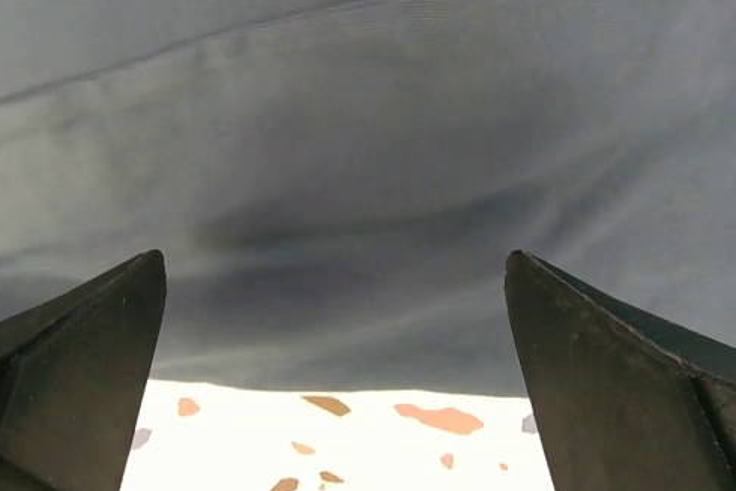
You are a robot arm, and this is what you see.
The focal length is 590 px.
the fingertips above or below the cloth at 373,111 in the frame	below
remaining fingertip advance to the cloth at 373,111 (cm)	3.5
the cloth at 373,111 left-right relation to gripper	right
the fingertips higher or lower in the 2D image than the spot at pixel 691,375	higher
